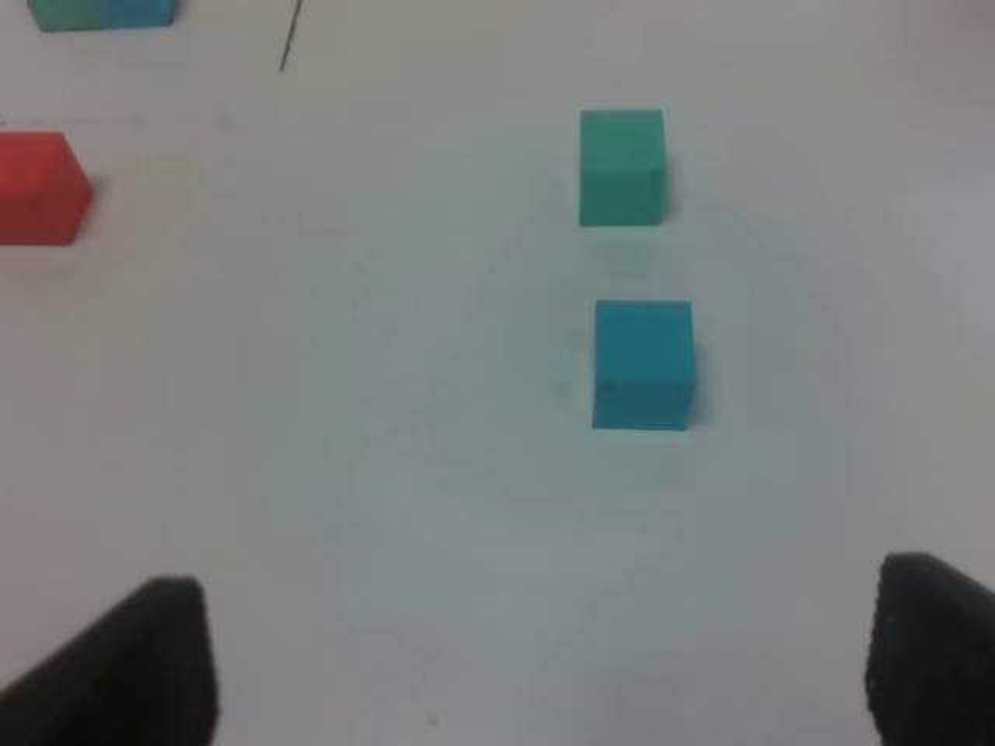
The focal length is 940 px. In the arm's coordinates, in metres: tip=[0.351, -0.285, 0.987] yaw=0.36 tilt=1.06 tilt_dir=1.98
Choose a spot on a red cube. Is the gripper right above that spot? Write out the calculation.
Red cube: pixel (38, 188)
Going straight down, the gripper lands: below the picture
Gap right in the picture ≈ -0.229 m
Gap up in the picture ≈ 0.304 m
Picture right, in the arm's axes = (cos(yaw), sin(yaw)) = (cos(0.36), sin(0.36)) = (0.936, 0.352)
Picture up, in the arm's axes = (-sin(yaw), cos(yaw)) = (-0.352, 0.936)
Move = gap right * picture right + gap up * picture up = -0.229 * (0.936, 0.352) + 0.304 * (-0.352, 0.936) = (-0.321, 0.204) m
New position = tip + move = (0.351, -0.285) + (-0.321, 0.204) = (0.030, -0.081) m
Length of the move = sqrt((-0.321)^2 + 0.204^2) = 0.380 m
Lined up (within 0.02 m)? 0.380 >= 0.02, so no
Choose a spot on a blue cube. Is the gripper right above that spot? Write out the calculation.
Blue cube: pixel (644, 364)
Going straight down, the gripper lands: below the picture
Gap right in the picture ≈ 0.047 m
Gap up in the picture ≈ 0.184 m
Picture right, in the arm's axes = (cos(yaw), sin(yaw)) = (cos(0.36), sin(0.36)) = (0.936, 0.352)
Picture up, in the arm's axes = (-sin(yaw), cos(yaw)) = (-0.352, 0.936)
Move = gap right * picture right + gap up * picture up = 0.047 * (0.936, 0.352) + 0.184 * (-0.352, 0.936) = (-0.021, 0.189) m
New position = tip + move = (0.351, -0.285) + (-0.021, 0.189) = (0.330, -0.096) m
Length of the move = sqrt((-0.021)^2 + 0.189^2) = 0.190 m
Lined up (within 0.02 m)? 0.190 >= 0.02, so no
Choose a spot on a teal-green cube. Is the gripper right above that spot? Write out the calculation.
Teal-green cube: pixel (624, 168)
Going straight down, the gripper lands: below the picture
Gap right in the picture ≈ 0.050 m
Gap up in the picture ≈ 0.298 m
Picture right, in the arm's axes = (cos(yaw), sin(yaw)) = (cos(0.36), sin(0.36)) = (0.936, 0.352)
Picture up, in the arm's axes = (-sin(yaw), cos(yaw)) = (-0.352, 0.936)
Move = gap right * picture right + gap up * picture up = 0.050 * (0.936, 0.352) + 0.298 * (-0.352, 0.936) = (-0.058, 0.297) m
New position = tip + move = (0.351, -0.285) + (-0.058, 0.297) = (0.293, 0.012) m
Length of the move = sqrt((-0.058)^2 + 0.297^2) = 0.303 m
Lined up (within 0.02 m)? 0.303 >= 0.02, so no
